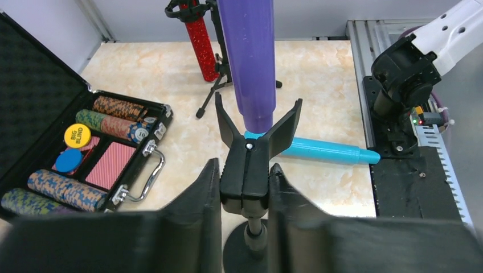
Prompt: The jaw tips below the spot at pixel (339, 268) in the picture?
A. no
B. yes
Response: A

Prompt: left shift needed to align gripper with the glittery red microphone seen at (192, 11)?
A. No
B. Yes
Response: B

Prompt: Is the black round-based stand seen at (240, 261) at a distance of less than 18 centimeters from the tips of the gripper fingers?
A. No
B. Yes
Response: A

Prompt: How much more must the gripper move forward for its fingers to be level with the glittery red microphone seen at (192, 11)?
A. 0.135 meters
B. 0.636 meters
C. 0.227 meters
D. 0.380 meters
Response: D

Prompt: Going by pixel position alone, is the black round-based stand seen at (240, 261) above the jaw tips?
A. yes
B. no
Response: B

